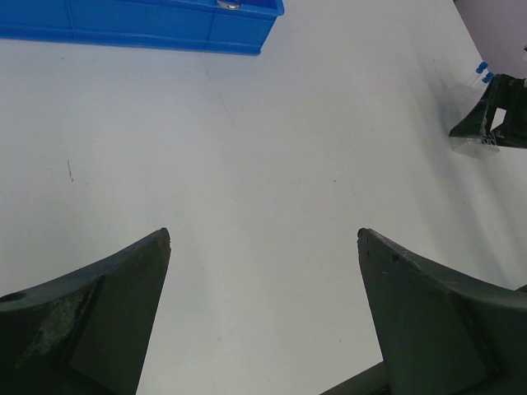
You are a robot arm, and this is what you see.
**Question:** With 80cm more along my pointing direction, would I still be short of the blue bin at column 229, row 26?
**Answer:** No

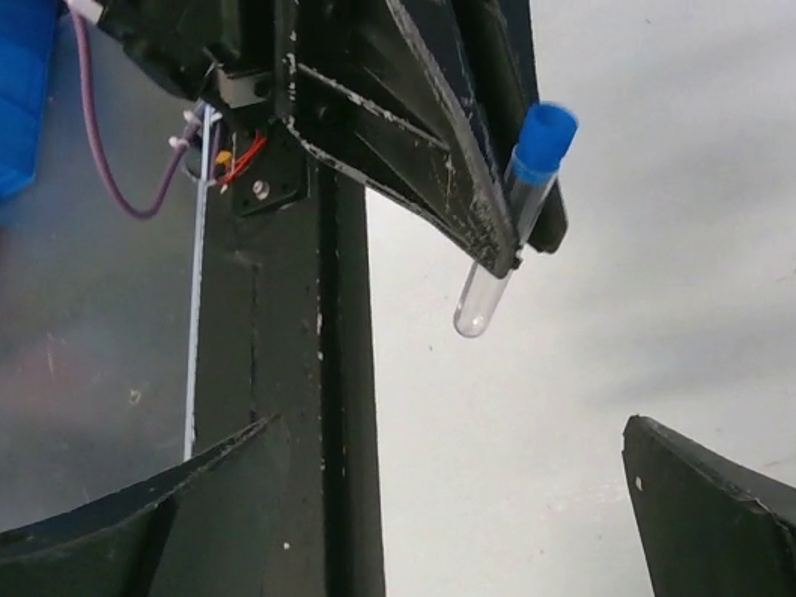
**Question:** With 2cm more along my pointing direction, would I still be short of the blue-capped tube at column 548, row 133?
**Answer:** Yes

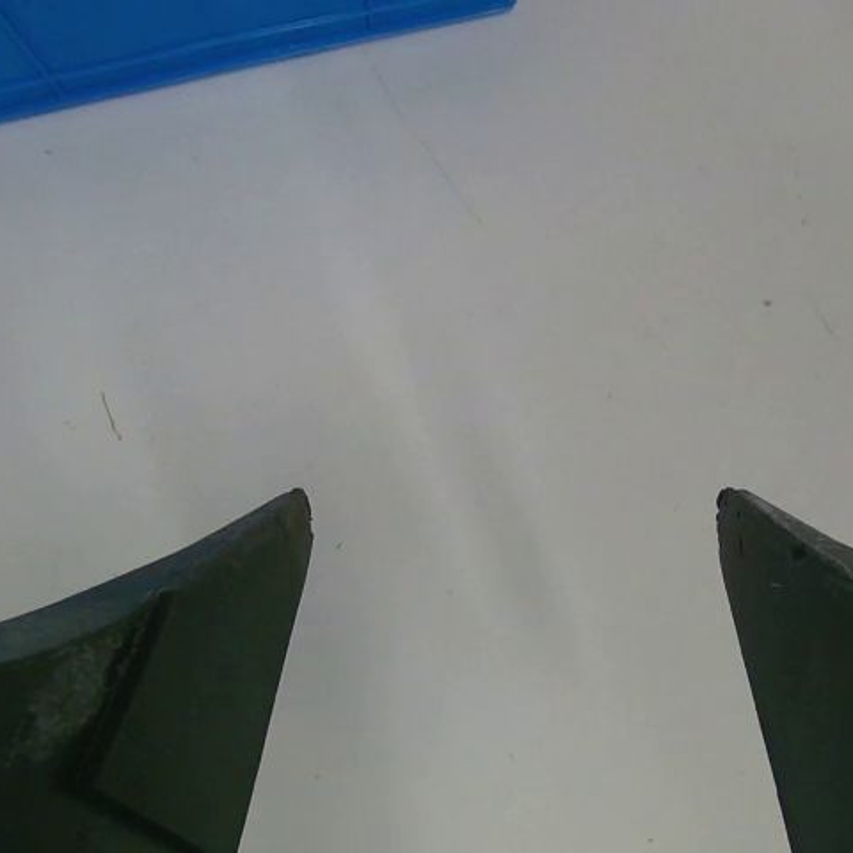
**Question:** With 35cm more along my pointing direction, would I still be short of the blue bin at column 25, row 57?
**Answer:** No

